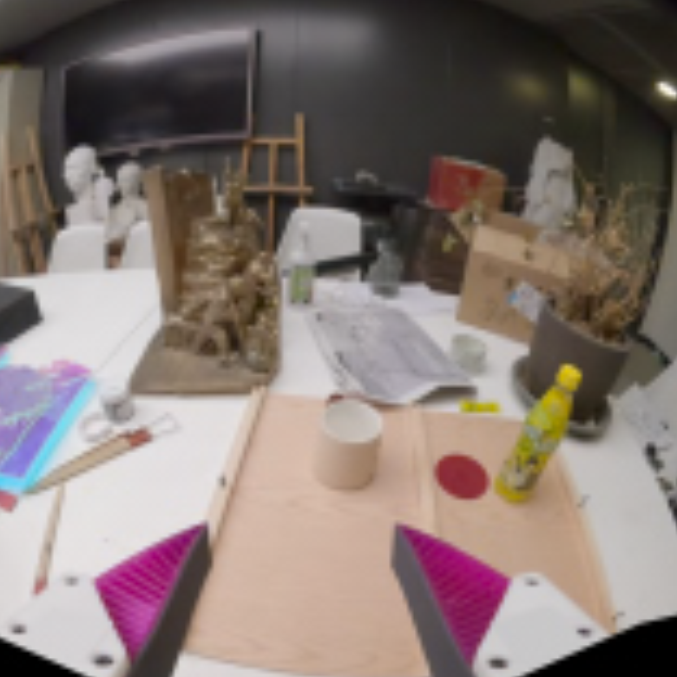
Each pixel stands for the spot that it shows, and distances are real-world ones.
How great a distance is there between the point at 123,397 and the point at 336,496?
15.05 inches

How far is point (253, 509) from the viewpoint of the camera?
45.3 cm

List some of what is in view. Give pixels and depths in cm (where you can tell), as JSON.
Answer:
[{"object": "white table", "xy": [601, 492], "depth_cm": 51.8}, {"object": "colourful book", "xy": [6, 423], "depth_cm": 45.9}, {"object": "beige cup", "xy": [349, 440]}, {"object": "yellow bottle", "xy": [540, 436], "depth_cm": 43.9}, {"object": "tan mat", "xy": [305, 535], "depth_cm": 42.8}, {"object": "board", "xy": [275, 575], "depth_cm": 37.4}]

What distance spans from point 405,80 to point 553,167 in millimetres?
1111

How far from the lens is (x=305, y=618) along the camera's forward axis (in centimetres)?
32.9

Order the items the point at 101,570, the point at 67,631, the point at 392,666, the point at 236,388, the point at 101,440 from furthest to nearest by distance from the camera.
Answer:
the point at 236,388 > the point at 101,440 > the point at 101,570 > the point at 392,666 > the point at 67,631

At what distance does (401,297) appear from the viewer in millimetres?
1142

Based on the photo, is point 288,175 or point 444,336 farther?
point 288,175

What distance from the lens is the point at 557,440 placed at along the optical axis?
0.434 m

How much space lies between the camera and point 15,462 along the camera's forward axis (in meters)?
0.399

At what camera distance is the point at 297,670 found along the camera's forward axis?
0.272 m

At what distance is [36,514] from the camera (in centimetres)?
37.1

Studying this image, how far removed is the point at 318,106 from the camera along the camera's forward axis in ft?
7.252

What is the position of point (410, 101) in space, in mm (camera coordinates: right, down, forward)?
(520, -1638, 2190)

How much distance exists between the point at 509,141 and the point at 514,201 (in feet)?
1.596

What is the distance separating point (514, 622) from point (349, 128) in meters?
2.685

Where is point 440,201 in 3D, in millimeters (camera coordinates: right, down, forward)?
(602, -810, 2070)

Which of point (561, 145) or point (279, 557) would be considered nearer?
point (279, 557)
